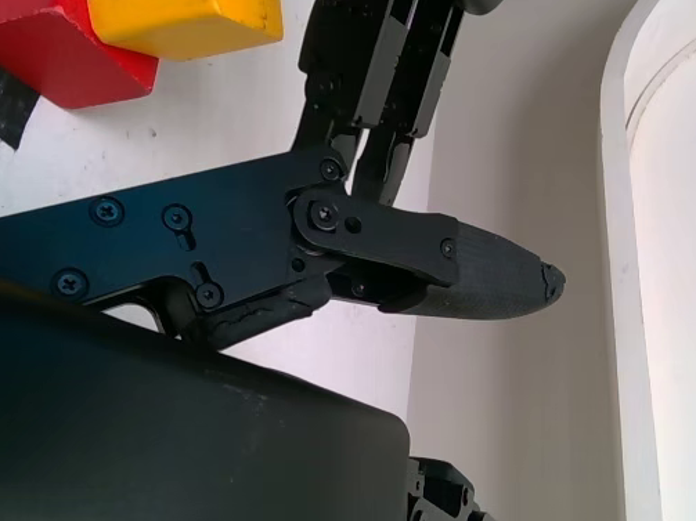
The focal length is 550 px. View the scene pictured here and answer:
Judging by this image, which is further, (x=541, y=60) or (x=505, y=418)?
(x=541, y=60)

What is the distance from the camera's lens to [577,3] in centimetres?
101.1

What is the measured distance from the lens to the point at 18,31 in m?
0.188

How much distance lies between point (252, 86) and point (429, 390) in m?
0.507

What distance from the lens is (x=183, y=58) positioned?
0.712 feet

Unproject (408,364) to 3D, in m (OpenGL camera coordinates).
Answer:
(0.086, -0.146, -0.760)

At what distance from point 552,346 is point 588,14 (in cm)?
64.4

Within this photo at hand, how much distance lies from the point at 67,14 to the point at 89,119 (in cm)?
7.4

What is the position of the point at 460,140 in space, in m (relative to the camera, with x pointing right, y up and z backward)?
(0.185, 0.198, -0.902)

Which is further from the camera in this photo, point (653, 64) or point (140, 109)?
point (653, 64)

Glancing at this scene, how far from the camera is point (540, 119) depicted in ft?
2.966

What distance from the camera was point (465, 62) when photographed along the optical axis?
977 millimetres

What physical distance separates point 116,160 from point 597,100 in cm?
86.1

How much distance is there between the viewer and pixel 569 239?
80.0cm

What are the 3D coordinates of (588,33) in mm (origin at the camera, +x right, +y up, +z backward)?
(432, 406, -974)

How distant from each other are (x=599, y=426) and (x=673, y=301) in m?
0.242

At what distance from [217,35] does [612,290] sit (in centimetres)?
61.4

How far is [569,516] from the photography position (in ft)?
2.093

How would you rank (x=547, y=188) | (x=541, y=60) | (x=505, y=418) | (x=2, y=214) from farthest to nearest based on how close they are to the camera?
(x=541, y=60)
(x=547, y=188)
(x=505, y=418)
(x=2, y=214)

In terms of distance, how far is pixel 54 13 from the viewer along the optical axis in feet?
0.582

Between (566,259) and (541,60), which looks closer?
(566,259)

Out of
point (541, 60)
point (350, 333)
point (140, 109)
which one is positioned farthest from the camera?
point (541, 60)

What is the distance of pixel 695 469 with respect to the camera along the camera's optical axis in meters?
0.662
